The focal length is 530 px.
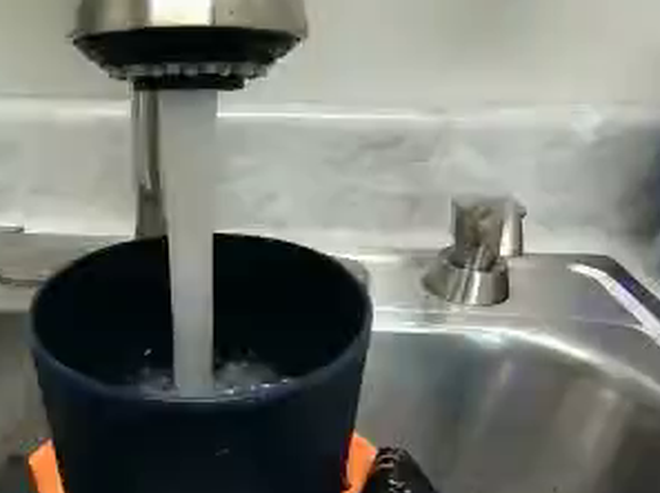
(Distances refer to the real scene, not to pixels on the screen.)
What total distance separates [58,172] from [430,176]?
28.4cm

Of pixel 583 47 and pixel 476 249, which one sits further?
pixel 583 47

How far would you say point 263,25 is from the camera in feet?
0.346

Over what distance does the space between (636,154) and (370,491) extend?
1.288 ft

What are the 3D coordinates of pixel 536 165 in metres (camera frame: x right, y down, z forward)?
(0.142, -0.054, 0.442)

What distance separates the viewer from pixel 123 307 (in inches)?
5.82

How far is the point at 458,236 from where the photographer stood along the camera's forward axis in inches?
14.53

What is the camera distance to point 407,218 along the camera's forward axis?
1.457 feet

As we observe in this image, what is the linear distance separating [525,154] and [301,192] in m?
0.159

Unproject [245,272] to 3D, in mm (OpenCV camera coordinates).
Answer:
(-25, 8, 161)

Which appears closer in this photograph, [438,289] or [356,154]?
[438,289]

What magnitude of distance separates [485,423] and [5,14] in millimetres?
435

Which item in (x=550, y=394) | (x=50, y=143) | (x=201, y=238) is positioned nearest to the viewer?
(x=201, y=238)

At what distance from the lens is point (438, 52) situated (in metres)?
0.429

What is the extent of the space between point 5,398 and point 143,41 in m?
0.325

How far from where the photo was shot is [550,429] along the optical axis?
0.335 meters

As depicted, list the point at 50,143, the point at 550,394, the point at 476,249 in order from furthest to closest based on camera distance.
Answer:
the point at 50,143 → the point at 476,249 → the point at 550,394

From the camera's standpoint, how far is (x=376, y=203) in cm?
43.7

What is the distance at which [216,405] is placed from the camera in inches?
3.21

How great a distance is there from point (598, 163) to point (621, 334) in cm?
14.7

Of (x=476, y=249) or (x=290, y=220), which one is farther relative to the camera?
(x=290, y=220)

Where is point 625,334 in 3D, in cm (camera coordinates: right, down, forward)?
(16.6, 5.4, 35.0)

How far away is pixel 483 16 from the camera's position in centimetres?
42.2
